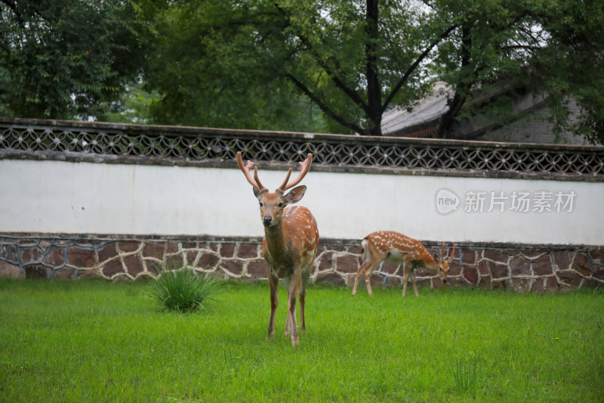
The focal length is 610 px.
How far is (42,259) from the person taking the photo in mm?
10969

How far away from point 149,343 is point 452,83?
434 inches

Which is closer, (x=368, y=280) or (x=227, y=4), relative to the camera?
(x=368, y=280)

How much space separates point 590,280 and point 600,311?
305 cm

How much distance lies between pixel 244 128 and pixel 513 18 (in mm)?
8129

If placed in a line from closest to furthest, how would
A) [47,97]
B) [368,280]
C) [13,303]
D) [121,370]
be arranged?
[121,370] < [13,303] < [368,280] < [47,97]

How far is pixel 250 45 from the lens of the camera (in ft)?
53.6

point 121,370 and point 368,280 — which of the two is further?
point 368,280

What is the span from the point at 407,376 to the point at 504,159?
7.95 m

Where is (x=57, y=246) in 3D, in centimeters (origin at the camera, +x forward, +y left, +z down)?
(1102, 438, 80)

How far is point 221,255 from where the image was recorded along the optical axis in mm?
11484

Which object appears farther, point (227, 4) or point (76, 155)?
point (227, 4)

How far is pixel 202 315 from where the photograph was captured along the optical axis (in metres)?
8.33

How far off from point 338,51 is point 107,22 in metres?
5.56

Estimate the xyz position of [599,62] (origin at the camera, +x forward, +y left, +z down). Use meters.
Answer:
(14.83, -7.17, -3.35)

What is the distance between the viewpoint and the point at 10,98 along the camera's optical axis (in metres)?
17.2

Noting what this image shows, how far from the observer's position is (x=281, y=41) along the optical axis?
1645cm

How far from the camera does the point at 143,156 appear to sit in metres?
11.4

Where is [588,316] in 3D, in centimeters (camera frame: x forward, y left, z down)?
(873, -407, 163)

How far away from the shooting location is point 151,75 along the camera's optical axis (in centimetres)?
1755

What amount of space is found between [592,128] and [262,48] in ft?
28.0

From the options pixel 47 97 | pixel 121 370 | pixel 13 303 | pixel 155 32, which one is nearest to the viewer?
pixel 121 370

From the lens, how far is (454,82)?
14930 millimetres
